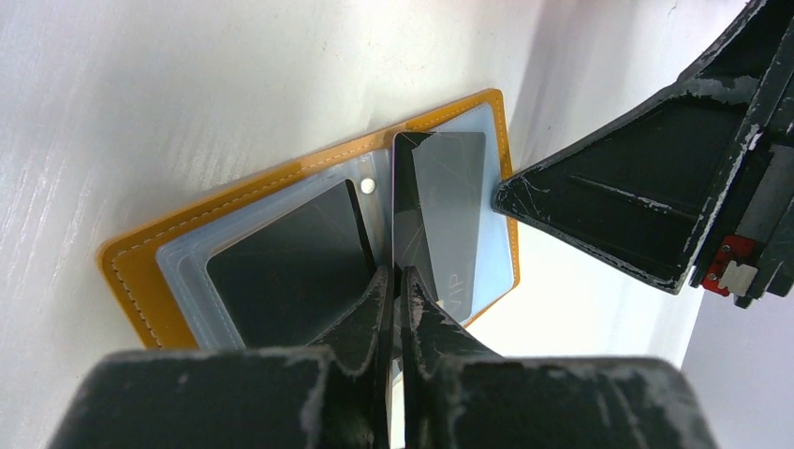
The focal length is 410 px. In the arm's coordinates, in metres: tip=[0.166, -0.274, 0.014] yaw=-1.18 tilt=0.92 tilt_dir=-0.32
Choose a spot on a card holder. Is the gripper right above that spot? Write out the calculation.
Card holder: pixel (155, 261)
Where the gripper would land: (378, 267)
Offset right in the picture ≈ -0.074 m
Offset up in the picture ≈ 0.020 m
Picture right, in the arm's axes = (cos(yaw), sin(yaw)) = (cos(-1.18), sin(-1.18)) = (0.381, -0.925)
Picture up, in the arm's axes = (-sin(yaw), cos(yaw)) = (0.925, 0.381)
Move = offset right * picture right + offset up * picture up = -0.074 * (0.381, -0.925) + 0.020 * (0.925, 0.381) = (-0.010, 0.076) m
Target = tip + move = (0.166, -0.274) + (-0.010, 0.076) = (0.156, -0.198) m
Distance to move = sqrt((-0.010)^2 + 0.076^2) = 0.077 m
Lined up (within 0.02 m)? 0.077 >= 0.02, so no
